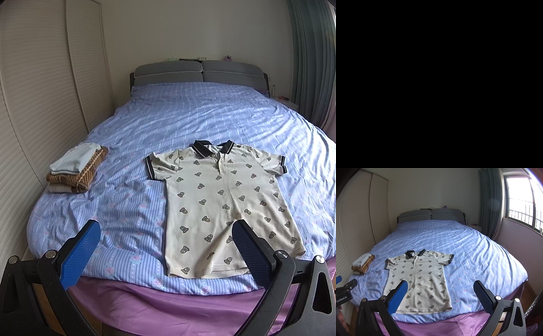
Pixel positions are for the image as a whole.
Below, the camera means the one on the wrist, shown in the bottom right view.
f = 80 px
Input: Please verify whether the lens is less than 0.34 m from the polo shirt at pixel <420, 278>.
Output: nope
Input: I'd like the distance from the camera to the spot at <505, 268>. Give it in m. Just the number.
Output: 0.48
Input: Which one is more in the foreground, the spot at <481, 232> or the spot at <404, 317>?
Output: spot at <404, 317>
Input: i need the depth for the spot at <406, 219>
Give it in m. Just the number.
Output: 1.81
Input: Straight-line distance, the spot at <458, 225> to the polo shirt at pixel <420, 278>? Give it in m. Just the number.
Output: 1.51
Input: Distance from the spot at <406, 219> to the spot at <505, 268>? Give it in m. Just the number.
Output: 2.24
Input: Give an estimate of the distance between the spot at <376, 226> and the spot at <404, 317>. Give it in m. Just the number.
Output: 2.09
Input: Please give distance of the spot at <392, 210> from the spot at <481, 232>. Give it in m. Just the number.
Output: 2.88
